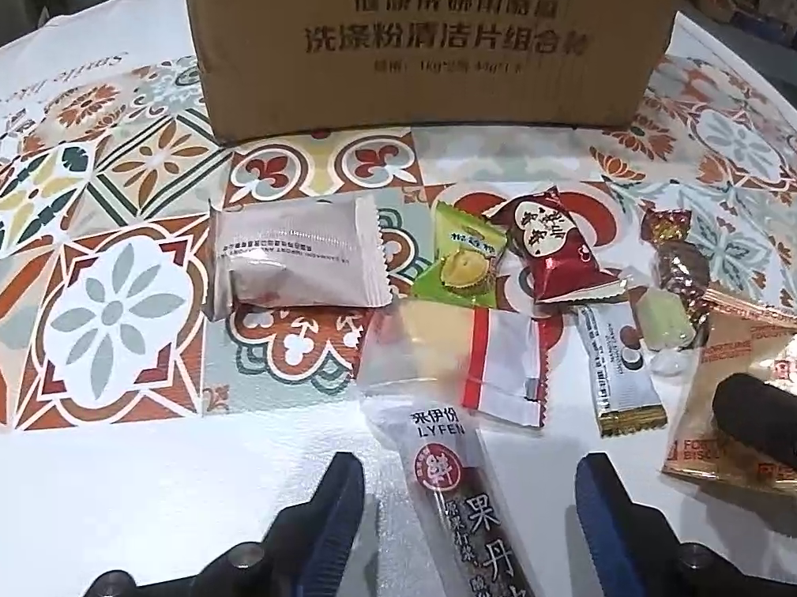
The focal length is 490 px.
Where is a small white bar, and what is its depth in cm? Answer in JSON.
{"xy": [621, 376], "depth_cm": 16.2}
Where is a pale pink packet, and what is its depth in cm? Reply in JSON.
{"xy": [298, 262], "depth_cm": 14.8}
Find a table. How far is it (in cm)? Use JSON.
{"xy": [120, 513], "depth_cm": 11.8}
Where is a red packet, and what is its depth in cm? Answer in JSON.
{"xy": [554, 249], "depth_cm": 17.1}
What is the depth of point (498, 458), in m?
0.147
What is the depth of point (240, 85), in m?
0.181
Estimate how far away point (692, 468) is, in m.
0.141
